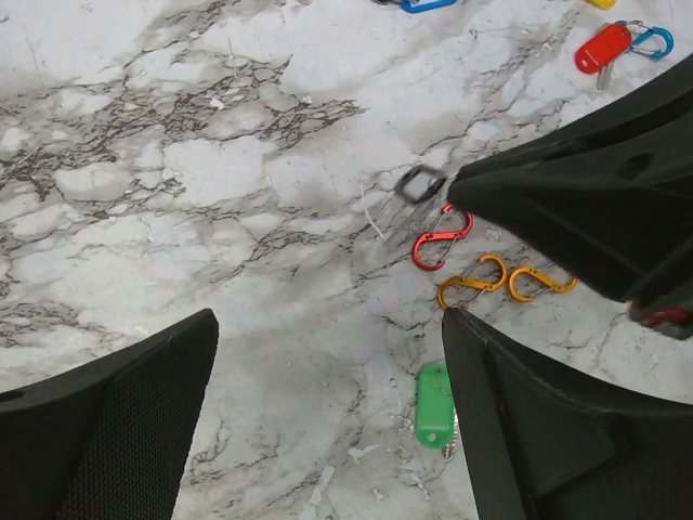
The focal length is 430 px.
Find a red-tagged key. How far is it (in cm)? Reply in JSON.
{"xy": [612, 42], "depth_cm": 30.9}
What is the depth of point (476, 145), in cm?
28.4
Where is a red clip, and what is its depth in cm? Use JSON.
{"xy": [446, 235], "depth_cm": 26.6}
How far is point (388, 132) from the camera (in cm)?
27.4
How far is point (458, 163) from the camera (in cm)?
28.0
